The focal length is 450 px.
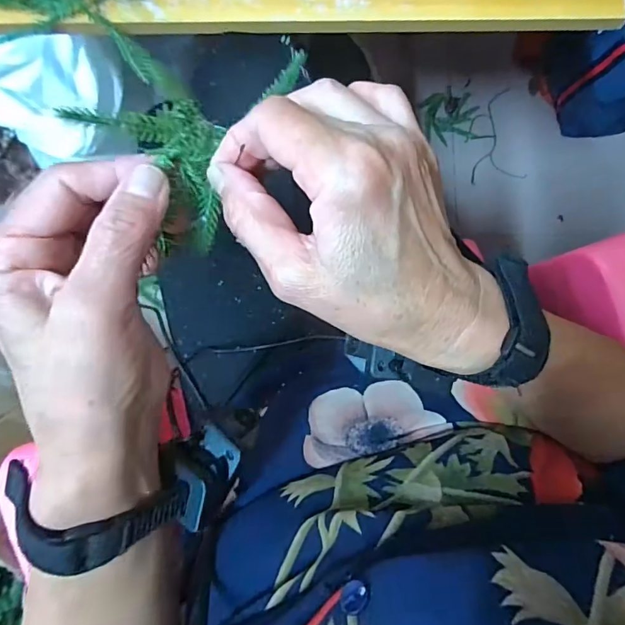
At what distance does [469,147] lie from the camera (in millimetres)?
829

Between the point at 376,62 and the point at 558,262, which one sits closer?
the point at 558,262

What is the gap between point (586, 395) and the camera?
224 mm

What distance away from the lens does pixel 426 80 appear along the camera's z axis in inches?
33.40

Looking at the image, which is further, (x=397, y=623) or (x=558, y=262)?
(x=558, y=262)

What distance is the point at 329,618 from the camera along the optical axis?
20.0 cm

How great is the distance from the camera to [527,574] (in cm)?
18.0

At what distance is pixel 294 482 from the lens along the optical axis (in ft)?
0.96

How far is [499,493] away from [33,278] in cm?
23.5

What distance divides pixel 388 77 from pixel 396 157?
0.66 meters

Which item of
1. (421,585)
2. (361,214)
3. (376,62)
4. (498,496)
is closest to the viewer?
(361,214)

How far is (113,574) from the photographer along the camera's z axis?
24.2 cm

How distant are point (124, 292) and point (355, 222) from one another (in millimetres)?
89

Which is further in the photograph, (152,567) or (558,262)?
(558,262)

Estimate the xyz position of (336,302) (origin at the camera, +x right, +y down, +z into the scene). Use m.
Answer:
(0.010, -0.005, 0.171)

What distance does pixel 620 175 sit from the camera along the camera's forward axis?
803 millimetres

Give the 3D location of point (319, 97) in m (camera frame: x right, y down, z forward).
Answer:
(0.003, -0.092, 0.185)

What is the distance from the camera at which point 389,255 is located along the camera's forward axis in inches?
6.32

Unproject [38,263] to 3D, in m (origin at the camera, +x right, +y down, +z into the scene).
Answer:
(-0.101, -0.020, 0.186)

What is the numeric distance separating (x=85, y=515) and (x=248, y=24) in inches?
14.09

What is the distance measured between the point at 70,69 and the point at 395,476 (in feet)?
2.02

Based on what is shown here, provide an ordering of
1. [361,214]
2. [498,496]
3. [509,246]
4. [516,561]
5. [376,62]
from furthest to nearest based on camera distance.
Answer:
[509,246]
[376,62]
[498,496]
[516,561]
[361,214]

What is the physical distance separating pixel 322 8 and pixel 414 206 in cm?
28.9
